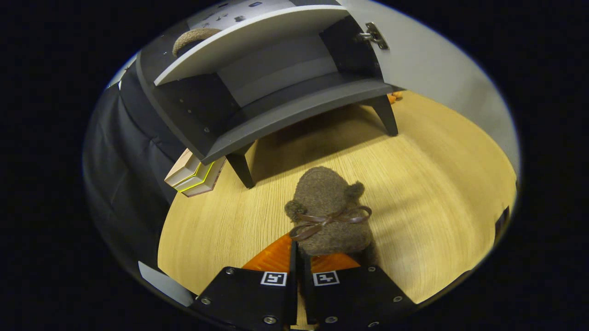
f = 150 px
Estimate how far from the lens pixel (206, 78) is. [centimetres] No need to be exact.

24 cm.

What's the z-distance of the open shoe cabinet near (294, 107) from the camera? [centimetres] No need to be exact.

Somewhere near 19 cm.

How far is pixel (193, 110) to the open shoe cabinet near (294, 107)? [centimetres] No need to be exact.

18 cm

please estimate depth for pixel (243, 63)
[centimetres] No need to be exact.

Around 28 cm.

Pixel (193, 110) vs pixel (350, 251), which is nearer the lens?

I'd say pixel (350, 251).

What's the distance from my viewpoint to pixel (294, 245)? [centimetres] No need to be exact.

Its depth is about 11 cm.

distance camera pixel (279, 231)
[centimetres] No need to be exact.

19 cm.

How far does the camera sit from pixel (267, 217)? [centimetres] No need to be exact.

Pixel (267, 217) sits about 22 cm away.

